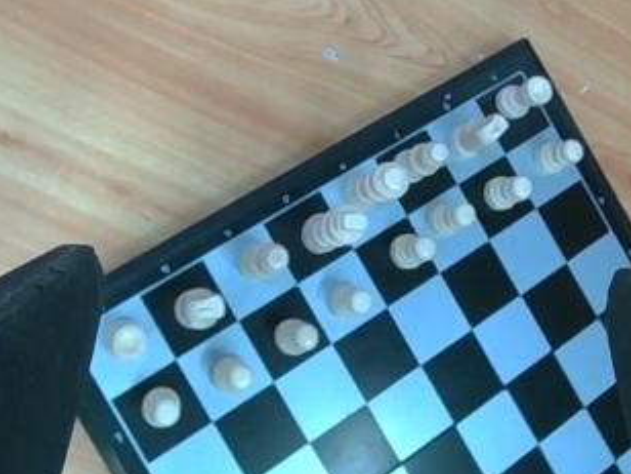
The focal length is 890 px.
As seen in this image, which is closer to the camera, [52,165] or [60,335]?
[60,335]

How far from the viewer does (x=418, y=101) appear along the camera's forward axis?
43.1cm

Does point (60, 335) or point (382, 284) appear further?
point (382, 284)

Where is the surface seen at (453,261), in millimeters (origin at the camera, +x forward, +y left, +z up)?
(428, -67, -11)

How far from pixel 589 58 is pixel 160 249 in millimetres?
257

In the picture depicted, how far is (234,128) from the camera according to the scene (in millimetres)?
421

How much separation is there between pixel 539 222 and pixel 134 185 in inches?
7.86

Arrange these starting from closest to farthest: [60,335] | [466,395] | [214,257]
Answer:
1. [60,335]
2. [214,257]
3. [466,395]

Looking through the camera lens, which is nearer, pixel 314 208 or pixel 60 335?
pixel 60 335

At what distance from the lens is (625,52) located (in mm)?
485

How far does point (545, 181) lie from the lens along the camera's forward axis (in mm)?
446

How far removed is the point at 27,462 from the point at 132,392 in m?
0.265

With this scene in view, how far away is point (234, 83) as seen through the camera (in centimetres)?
42.2

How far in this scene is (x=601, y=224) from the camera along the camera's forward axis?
452mm

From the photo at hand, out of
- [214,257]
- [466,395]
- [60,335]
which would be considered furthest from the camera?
[466,395]

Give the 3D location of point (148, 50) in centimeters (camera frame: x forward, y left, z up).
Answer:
(41.3, 7.8, 8.8)

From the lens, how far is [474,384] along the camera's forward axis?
42.5 cm

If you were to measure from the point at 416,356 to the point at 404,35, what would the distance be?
6.36 inches

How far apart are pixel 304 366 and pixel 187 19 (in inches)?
6.75

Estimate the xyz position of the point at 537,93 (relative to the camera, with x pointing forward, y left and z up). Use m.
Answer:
(0.415, -0.106, 0.069)

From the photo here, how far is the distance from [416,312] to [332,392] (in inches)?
2.14

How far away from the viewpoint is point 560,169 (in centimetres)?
44.0

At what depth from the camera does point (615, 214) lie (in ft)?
1.495
